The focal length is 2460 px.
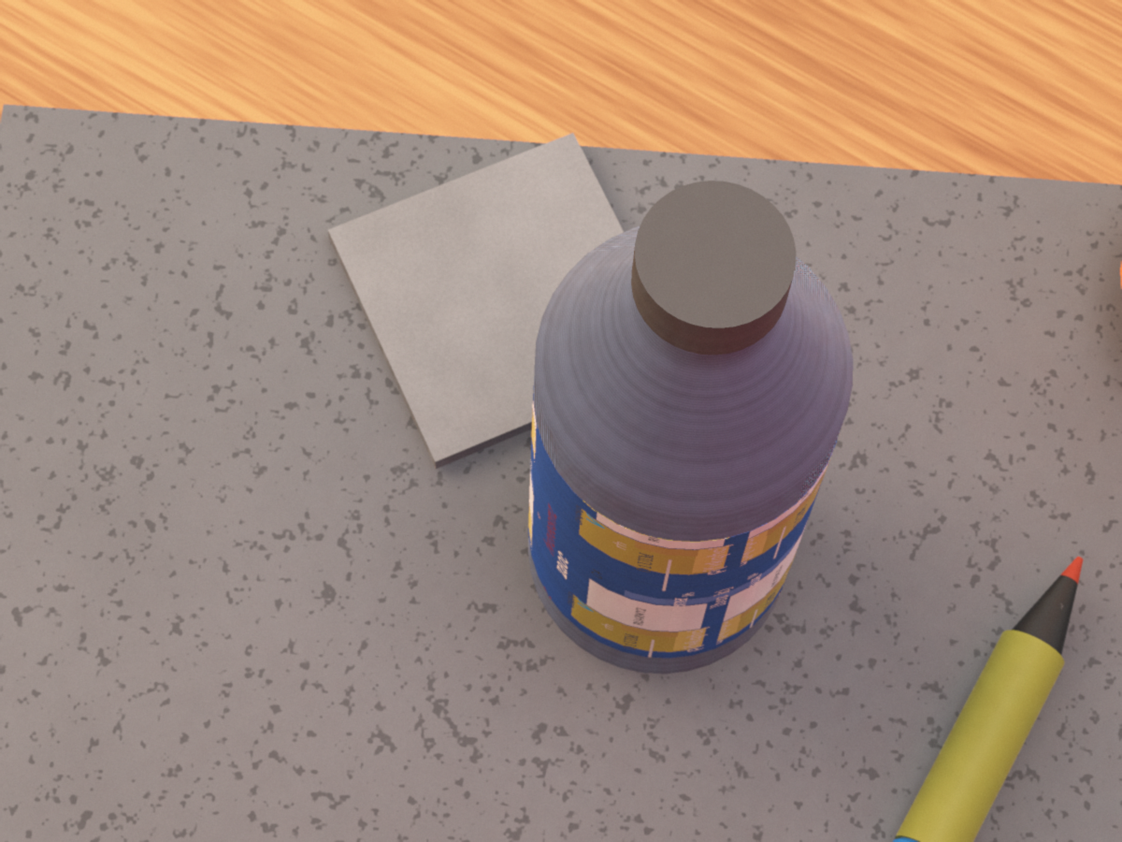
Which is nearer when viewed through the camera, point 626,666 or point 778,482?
point 778,482

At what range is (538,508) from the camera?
1.839ft

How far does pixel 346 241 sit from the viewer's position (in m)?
0.64

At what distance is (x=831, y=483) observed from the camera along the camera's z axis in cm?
62.9

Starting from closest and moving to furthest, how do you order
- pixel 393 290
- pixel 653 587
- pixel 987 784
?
pixel 653 587 → pixel 987 784 → pixel 393 290

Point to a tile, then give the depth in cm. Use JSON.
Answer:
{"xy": [473, 287], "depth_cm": 64.0}

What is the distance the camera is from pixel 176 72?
2.188 feet

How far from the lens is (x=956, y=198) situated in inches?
25.91

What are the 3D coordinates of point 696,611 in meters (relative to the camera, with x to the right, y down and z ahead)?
(0.031, 0.043, 0.560)

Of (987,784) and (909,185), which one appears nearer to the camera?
(987,784)

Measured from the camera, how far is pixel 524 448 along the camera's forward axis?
630 mm

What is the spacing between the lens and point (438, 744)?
23.70 inches

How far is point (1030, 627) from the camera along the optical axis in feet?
1.97

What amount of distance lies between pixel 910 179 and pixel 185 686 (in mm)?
233

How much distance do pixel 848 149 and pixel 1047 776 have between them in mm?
176

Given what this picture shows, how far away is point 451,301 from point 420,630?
87 mm

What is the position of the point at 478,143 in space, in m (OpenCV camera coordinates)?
(-0.022, -0.074, 0.661)

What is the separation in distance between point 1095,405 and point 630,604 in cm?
15.3
